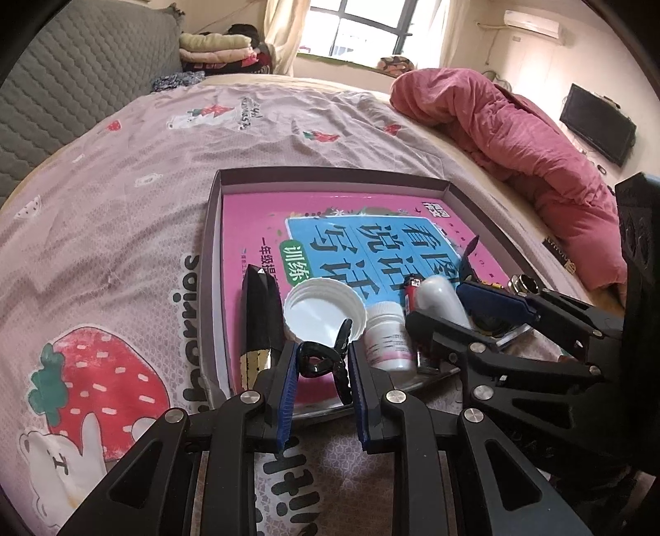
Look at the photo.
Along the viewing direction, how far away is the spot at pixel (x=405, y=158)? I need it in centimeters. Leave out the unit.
40.6
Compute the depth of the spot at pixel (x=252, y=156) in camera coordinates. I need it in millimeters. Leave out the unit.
312
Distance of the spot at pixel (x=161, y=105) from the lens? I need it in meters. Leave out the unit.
0.430
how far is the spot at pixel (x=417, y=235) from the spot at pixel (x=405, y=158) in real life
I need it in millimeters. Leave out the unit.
241
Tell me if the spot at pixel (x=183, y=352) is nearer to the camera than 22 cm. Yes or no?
Yes.
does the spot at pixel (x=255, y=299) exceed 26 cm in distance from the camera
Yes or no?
No.
